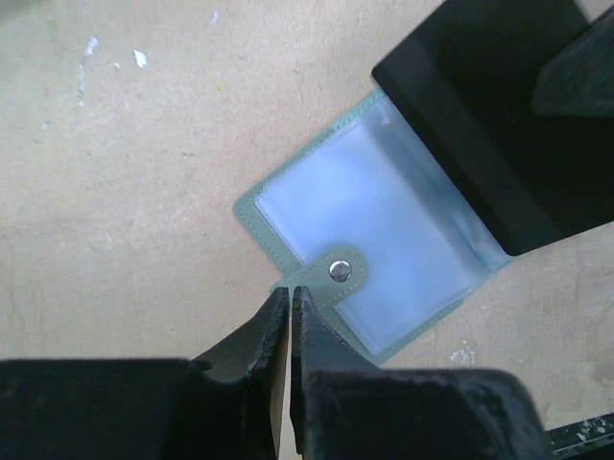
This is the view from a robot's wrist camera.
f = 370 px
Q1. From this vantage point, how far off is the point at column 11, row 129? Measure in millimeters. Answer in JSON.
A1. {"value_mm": 166}

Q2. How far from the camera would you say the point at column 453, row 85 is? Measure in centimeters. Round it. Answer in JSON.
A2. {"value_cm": 12}

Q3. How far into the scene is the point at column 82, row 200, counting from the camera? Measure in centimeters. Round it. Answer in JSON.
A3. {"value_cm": 17}

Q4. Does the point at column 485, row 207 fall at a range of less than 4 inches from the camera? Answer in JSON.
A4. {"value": false}

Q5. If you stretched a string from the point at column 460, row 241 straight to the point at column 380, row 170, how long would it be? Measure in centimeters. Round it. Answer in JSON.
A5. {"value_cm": 5}

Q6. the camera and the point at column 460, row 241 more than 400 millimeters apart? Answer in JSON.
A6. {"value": false}

